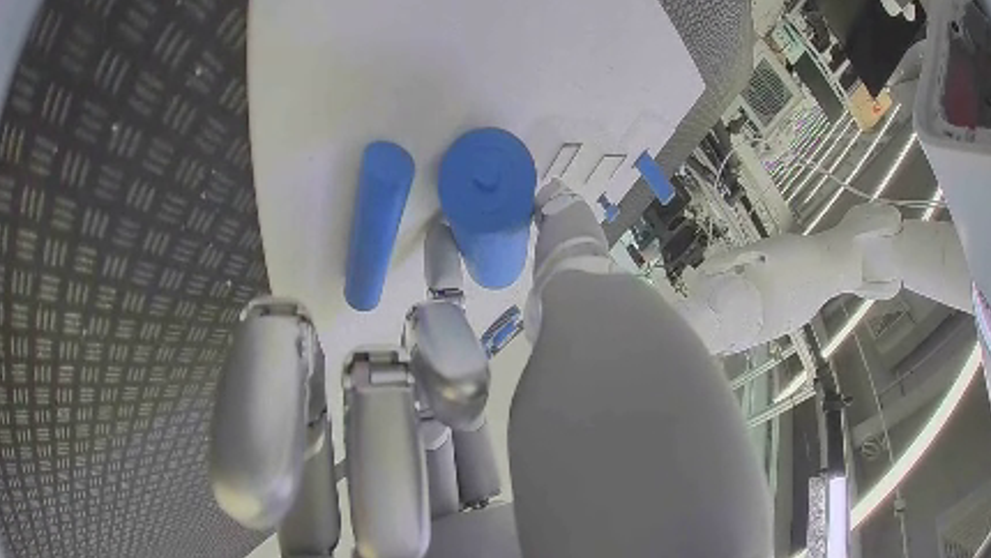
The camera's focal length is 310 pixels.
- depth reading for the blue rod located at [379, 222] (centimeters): 8.5
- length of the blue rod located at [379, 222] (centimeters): 5.2
